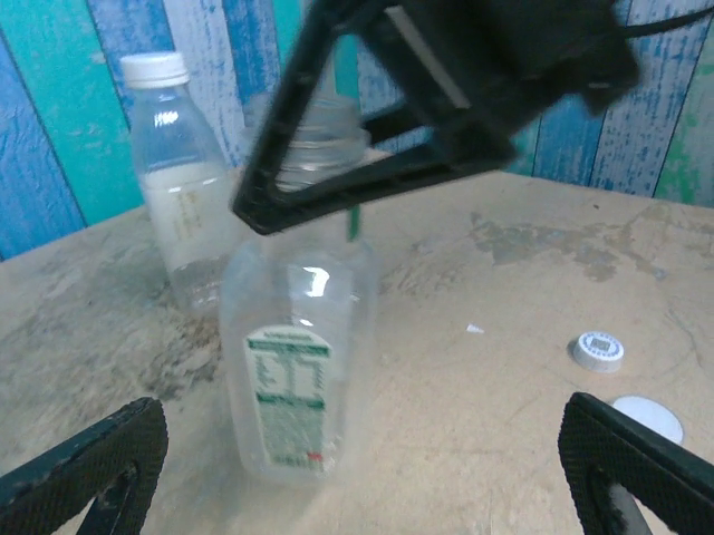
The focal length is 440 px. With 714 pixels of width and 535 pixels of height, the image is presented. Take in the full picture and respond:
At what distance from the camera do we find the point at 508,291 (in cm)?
38.2

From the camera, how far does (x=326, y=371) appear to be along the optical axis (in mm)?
164

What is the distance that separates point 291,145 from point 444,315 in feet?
0.84

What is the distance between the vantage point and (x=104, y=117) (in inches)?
20.97

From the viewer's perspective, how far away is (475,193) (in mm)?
565

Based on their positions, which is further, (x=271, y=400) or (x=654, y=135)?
(x=654, y=135)

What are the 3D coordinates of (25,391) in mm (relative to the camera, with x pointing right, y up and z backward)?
(-238, -88, -307)

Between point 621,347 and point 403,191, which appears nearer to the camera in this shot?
point 403,191

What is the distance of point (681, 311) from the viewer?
34.9 centimetres

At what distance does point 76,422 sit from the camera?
0.927 feet

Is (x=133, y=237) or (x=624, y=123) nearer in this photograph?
(x=133, y=237)

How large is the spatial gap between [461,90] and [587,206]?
0.49m

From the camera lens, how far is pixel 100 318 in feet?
1.23

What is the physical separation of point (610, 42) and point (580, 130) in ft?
1.92

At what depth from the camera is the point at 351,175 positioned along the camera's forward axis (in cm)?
12.6

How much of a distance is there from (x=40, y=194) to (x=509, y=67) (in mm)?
568

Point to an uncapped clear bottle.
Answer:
(295, 368)

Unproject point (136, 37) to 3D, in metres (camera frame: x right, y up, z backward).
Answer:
(-0.279, 0.289, -0.539)
